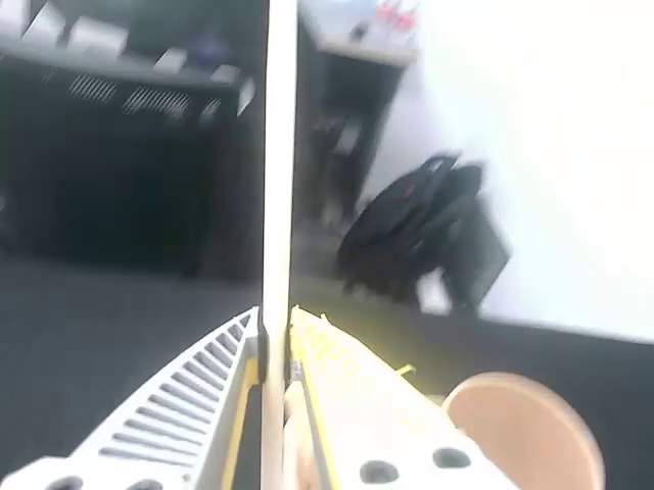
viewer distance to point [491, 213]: 1241 millimeters
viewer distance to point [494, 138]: 1269 millimeters
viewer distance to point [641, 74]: 865 millimeters
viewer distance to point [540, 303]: 1042 millimeters
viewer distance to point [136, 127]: 605 millimeters
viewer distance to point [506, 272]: 1162 millimeters
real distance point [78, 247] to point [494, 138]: 1050 millimeters
